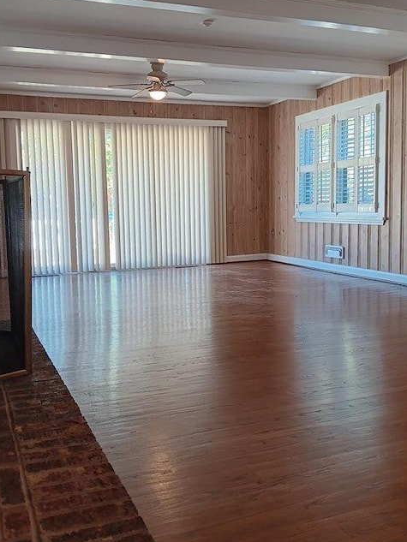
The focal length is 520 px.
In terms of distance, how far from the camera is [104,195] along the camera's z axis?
8.60 meters

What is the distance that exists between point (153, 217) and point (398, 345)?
223 inches

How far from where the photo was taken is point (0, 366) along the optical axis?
2.88 m

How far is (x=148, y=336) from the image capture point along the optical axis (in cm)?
451

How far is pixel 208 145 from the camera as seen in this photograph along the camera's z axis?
364 inches

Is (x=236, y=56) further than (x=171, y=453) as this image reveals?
Yes

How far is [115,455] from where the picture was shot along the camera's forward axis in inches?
92.3

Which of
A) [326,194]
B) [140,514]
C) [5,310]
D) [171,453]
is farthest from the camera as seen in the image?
[326,194]

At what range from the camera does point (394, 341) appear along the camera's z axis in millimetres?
4221

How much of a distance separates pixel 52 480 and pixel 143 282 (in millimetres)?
5803

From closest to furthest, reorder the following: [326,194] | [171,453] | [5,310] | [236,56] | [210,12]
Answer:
1. [171,453]
2. [5,310]
3. [210,12]
4. [236,56]
5. [326,194]

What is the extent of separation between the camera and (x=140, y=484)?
2121 mm

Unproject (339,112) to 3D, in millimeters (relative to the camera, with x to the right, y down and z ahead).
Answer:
(2074, -2416, 7866)

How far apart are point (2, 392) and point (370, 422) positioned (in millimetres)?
1867

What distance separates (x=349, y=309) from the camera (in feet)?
18.0

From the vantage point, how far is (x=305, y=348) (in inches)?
160

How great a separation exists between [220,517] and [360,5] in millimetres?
4459

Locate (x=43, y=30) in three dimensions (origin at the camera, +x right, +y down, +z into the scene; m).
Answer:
(-1.62, -2.43, 5.14)

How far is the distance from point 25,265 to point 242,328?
7.65 ft

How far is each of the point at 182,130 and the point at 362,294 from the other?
14.7ft

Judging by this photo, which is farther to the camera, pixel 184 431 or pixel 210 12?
pixel 210 12

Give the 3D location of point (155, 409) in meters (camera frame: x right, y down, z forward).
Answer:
(-0.26, 0.76, 2.87)

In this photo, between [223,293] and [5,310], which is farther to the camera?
[223,293]
